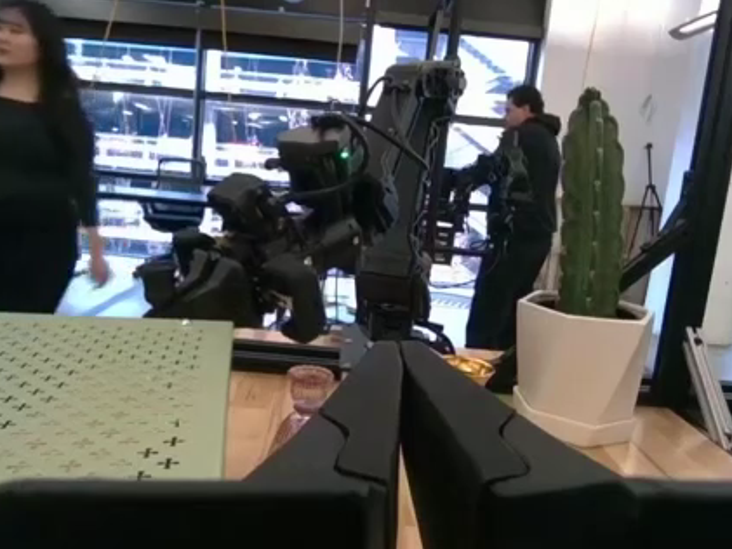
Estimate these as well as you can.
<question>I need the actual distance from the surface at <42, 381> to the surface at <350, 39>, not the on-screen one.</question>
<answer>Straight line: 4658 millimetres.</answer>
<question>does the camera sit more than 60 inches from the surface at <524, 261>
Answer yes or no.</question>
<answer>Yes.</answer>
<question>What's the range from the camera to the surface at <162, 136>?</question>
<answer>Approximately 4549 millimetres.</answer>
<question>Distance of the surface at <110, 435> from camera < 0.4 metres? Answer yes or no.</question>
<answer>Yes.</answer>
